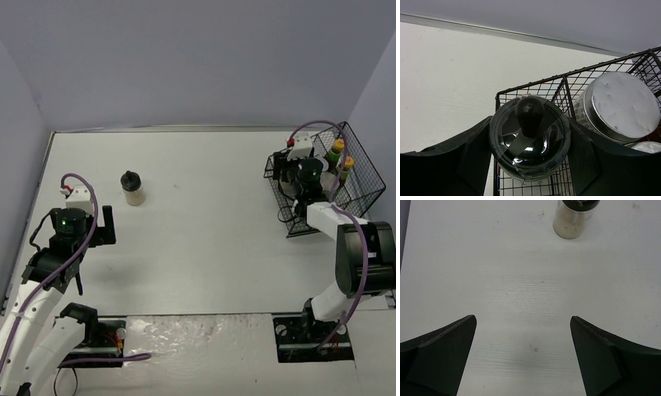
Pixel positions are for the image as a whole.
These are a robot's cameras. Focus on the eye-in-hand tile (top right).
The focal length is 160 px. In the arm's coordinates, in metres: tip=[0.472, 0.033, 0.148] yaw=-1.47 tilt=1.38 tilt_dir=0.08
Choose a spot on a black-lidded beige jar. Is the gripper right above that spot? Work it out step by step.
Black-lidded beige jar: at (529, 136)
Where the gripper would land: (518, 151)
Offset right in the picture ≈ -0.002 m
Offset up in the picture ≈ -0.024 m (as if seen from straight overhead; perspective puts the point's pixel above the landing spot)
Picture right, in the arm's axes = (cos(yaw), sin(yaw)) = (cos(-1.47), sin(-1.47)) = (0.101, -0.995)
Picture up, in the arm's axes = (-sin(yaw), cos(yaw)) = (0.995, 0.101)
Move = offset right · picture right + offset up · picture up = -0.002 · (0.101, -0.995) + (-0.024) · (0.995, 0.101) = (-0.024, 0.000) m
Target = tip + move = (0.472, 0.033) + (-0.024, 0.000) = (0.448, 0.033) m
Length of the move = √((-0.024)² + 0.000²) = 0.024 m
Lined up (within 0.02 m)? 0.024 ≥ 0.02, so no
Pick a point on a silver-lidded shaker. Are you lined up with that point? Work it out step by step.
Silver-lidded shaker: at (620, 107)
Where the gripper would land: (518, 151)
Offset right in the picture ≈ 0.065 m
Offset up in the picture ≈ -0.003 m
Picture right, in the arm's axes = (cos(yaw), sin(yaw)) = (cos(-1.47), sin(-1.47)) = (0.101, -0.995)
Picture up, in the arm's axes = (-sin(yaw), cos(yaw)) = (0.995, 0.101)
Move = offset right · picture right + offset up · picture up = 0.065 · (0.101, -0.995) + (-0.003) · (0.995, 0.101) = (0.004, -0.065) m
Target = tip + move = (0.472, 0.033) + (0.004, -0.065) = (0.476, -0.032) m
Length of the move = √(0.004² + (-0.065)²) = 0.065 m
Lined up (within 0.02 m)? 0.065 ≥ 0.02, so no
